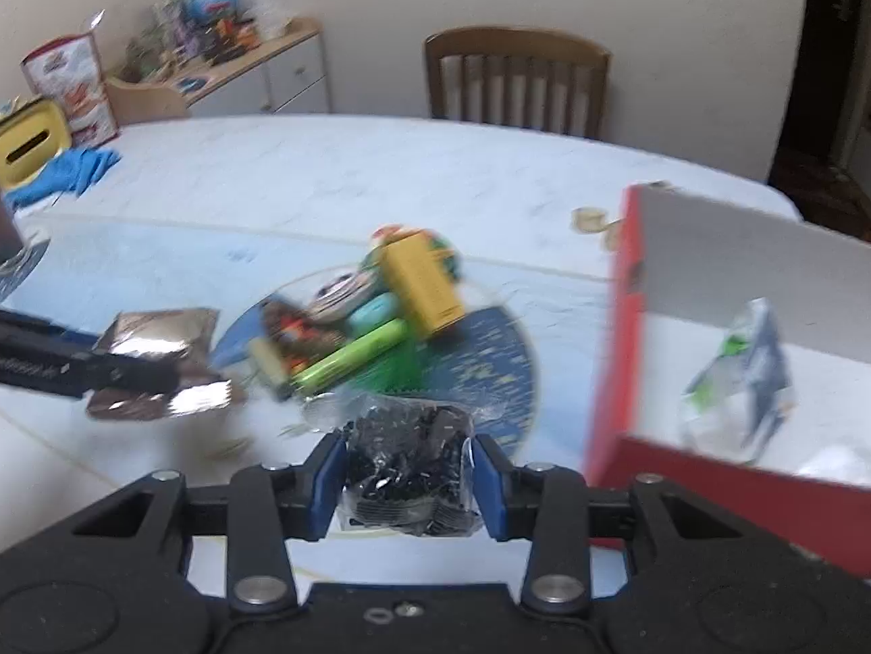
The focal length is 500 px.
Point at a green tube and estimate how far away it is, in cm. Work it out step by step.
Pixel: (374, 343)
Edges: (298, 388), (407, 324)
Apparent size = √((407 - 298)² + (388 - 324)²) = 126 px
Physical size ≈ 9.0 cm
Depth = focal length × physical size / apparent size = 500 × 9.0 / 126 = 35.7 cm
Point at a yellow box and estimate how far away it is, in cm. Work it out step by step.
Pixel: (412, 270)
Edges: (396, 241), (444, 328)
Apparent size = √((444 - 396)² + (328 - 241)²) = 99 px
Physical size ≈ 7.1 cm
Depth = focal length × physical size / apparent size = 500 × 7.1 / 99 = 35.9 cm
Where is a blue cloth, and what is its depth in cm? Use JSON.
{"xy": [74, 169], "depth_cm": 64.6}
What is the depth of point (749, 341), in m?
0.286
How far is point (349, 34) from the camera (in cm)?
122.5
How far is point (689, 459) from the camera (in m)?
0.171
